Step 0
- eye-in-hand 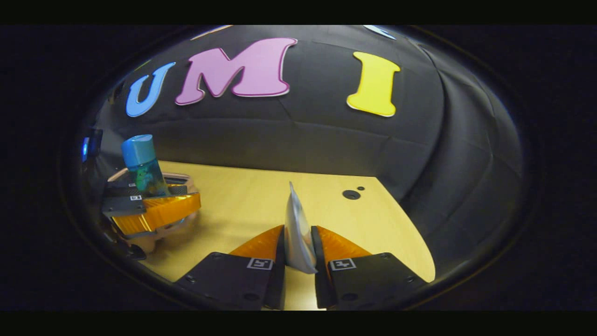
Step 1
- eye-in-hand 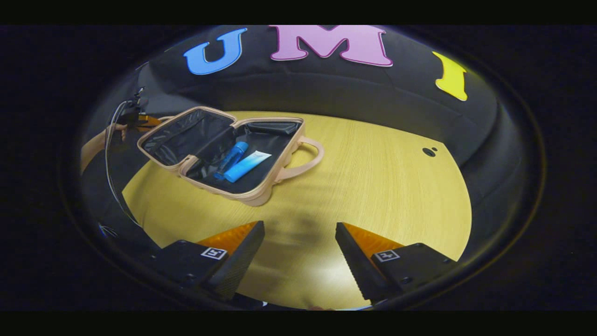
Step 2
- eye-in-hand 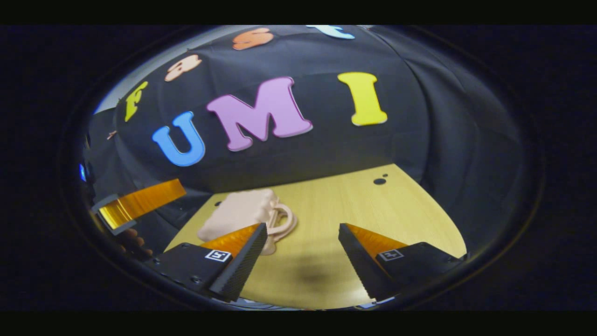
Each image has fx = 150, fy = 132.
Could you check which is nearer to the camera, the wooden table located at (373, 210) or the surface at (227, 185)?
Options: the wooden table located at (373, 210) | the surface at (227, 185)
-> the wooden table located at (373, 210)
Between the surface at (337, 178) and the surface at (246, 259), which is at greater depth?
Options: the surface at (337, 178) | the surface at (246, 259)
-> the surface at (337, 178)
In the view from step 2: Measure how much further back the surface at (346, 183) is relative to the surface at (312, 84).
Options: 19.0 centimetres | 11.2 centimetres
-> 19.0 centimetres
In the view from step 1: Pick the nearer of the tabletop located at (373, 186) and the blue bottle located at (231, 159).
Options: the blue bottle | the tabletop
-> the tabletop
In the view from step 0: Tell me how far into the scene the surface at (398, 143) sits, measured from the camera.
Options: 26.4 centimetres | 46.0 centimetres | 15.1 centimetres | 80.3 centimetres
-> 46.0 centimetres
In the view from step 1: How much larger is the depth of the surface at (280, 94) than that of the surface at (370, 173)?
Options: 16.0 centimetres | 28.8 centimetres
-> 16.0 centimetres
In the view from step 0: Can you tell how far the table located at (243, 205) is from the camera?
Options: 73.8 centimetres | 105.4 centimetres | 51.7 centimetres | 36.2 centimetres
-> 36.2 centimetres
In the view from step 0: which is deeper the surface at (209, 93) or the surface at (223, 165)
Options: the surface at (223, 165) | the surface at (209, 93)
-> the surface at (223, 165)
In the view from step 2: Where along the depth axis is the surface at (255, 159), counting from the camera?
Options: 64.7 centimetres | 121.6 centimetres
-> 64.7 centimetres
